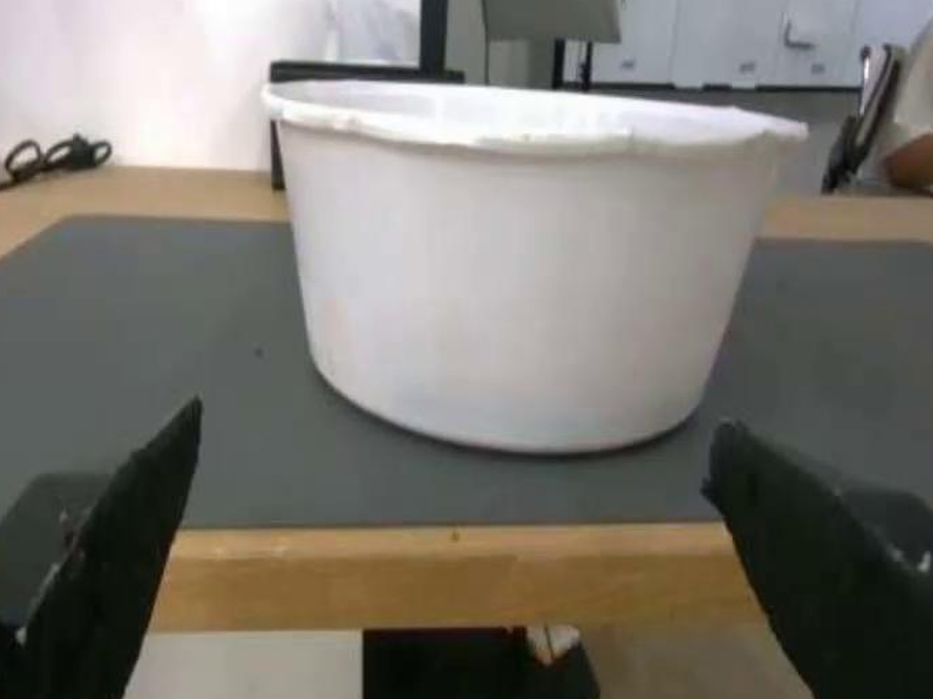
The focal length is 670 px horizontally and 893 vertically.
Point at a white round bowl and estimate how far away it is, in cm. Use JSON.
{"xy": [525, 261], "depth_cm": 23.7}
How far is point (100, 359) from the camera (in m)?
0.330
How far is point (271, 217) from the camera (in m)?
0.608
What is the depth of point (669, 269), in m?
0.249
